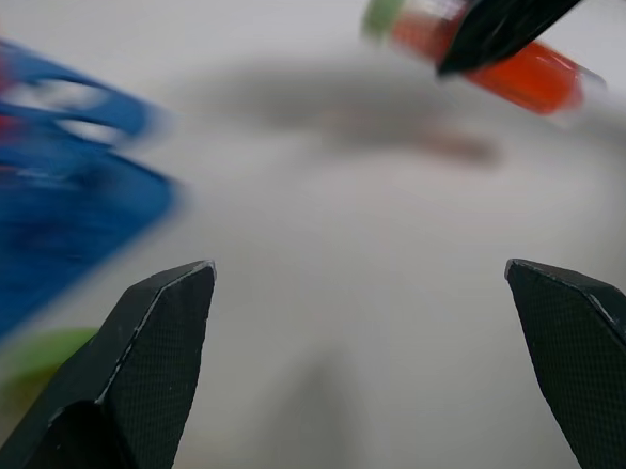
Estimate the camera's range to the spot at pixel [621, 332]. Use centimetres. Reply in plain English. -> The spot at pixel [621, 332] lies at roughly 6.4 centimetres from the camera.
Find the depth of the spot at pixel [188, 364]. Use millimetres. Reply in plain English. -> Seen from the camera, the spot at pixel [188, 364] lies at a depth of 83 millimetres.
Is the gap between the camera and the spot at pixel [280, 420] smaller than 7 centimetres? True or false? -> false
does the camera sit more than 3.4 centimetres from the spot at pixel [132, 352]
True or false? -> true
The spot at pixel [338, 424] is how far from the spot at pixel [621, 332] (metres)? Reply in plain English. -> As the crow flies, the spot at pixel [621, 332] to the spot at pixel [338, 424] is 0.084 metres.
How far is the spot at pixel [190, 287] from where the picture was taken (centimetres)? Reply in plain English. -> The z-distance from the camera to the spot at pixel [190, 287] is 8.6 centimetres.
